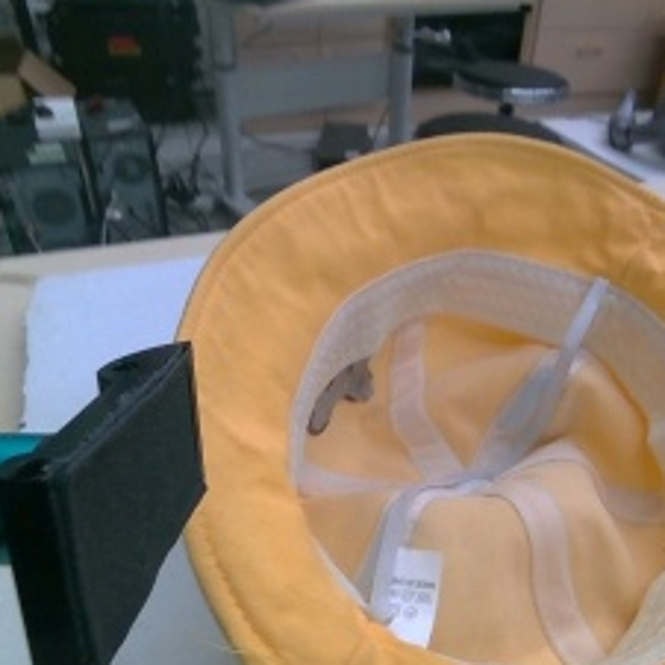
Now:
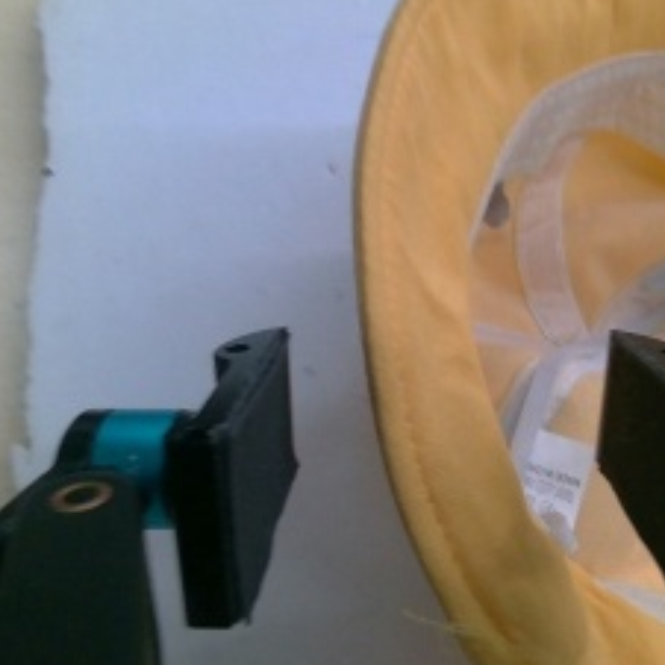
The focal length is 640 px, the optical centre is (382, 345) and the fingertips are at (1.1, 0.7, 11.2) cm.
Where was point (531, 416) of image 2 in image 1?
[391, 539]
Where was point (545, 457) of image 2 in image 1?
[405, 570]
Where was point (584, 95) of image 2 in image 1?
[393, 293]
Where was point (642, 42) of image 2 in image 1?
[428, 249]
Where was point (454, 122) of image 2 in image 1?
[261, 327]
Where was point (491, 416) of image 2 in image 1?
[297, 517]
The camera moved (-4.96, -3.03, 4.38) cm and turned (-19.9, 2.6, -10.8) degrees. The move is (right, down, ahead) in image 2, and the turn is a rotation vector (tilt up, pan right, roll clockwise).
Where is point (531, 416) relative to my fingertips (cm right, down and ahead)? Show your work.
In image 1: (391, 539)
Lens distortion: small
Without the rotation = (391, 539) rotated by (19.9, -2.6, 10.8) degrees = (348, 308)
Parallax in x = 348 - 531 = -183 px
Pixels from centre = 348 - 382 = -34 px
Depth = (focal length * move right - pixels from centre * move ahead) / parallax = (640 * (-4.96) - (-34) * 4.38) / (-183) = (-3174.4 - (-148.92)) / (-183) = -3025.48 / (-183) = 16.5 cm
Right of the camera = (x - centre x) * depth / focal length = (531 - 382) * 16.5 / 640 = 3.8 cm
Down from the camera = (y - centre y) * depth / focal length = (416 - 345) * 16.5 / 640 = 1.8 cm
Offset = (right, down, depth) - fingertips = (3.8, 1.8, 16.5) - (1.1, 0.7, 11.2) = (2.7, 1.1, 5.3) cm
Is that point where the fingertips would close? no
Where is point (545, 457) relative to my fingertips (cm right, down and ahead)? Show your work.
In image 1: (405, 570)
Lens distortion: small
Without the rotation = (405, 570) rotated by (19.9, -2.6, 10.8) degrees = (355, 338)
Parallax in x = 355 - 545 = -190 px
Pixels from centre = 355 - 382 = -27 px
Depth = (focal length * move right - pixels from centre * move ahead) / parallax = (640 * (-4.96) - (-27) * 4.38) / (-190) = (-3174.4 - (-118.26)) / (-190) = -3056.14 / (-190) = 16.1 cm
Right of the camera = (x - centre x) * depth / focal length = (545 - 382) * 16.1 / 640 = 4.1 cm
Down from the camera = (y - centre y) * depth / focal length = (457 - 345) * 16.1 / 640 = 2.8 cm
Offset = (right, down, depth) - fingertips = (4.1, 2.8, 16.1) - (1.1, 0.7, 11.2) = (3.0, 2.1, 4.9) cm
Is that point where the fingertips would close? no
